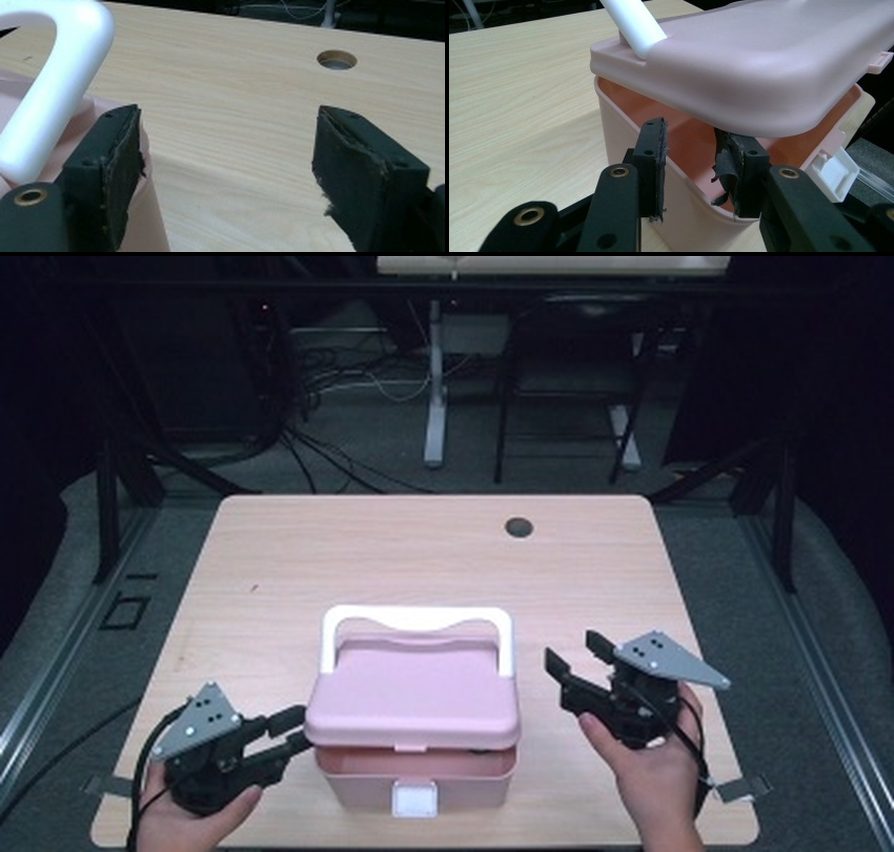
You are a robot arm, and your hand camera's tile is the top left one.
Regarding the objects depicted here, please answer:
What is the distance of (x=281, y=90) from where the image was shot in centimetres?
42.9

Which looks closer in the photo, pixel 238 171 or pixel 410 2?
pixel 238 171

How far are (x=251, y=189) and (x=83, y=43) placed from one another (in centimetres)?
21.5

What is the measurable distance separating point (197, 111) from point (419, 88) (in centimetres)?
25.7

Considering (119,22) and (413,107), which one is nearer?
(413,107)

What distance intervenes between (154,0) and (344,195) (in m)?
1.866

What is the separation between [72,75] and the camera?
0.478 ft

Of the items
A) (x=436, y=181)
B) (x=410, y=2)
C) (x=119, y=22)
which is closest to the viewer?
(x=436, y=181)

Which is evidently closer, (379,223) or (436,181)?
(379,223)

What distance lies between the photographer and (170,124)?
394mm

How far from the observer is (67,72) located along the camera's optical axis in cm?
14.5

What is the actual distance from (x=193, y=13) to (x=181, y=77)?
19.3cm

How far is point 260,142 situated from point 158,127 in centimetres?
11.3

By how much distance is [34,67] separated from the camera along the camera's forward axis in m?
0.501

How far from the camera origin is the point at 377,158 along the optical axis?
7.4 centimetres

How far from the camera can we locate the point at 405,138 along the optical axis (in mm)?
361

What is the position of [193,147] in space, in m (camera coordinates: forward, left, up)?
(0.365, 0.030, -0.021)

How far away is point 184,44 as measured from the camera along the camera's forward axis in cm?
52.4

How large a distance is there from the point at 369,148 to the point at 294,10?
6.638ft

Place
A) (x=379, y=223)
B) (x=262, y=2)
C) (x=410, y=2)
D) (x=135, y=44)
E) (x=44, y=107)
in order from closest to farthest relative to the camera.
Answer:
(x=379, y=223) < (x=44, y=107) < (x=135, y=44) < (x=410, y=2) < (x=262, y=2)

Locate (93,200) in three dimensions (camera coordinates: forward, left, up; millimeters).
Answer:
(68, 25, -15)

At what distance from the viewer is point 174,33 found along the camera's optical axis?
55.3 cm

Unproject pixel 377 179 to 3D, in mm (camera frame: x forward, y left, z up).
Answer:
(73, -31, -11)
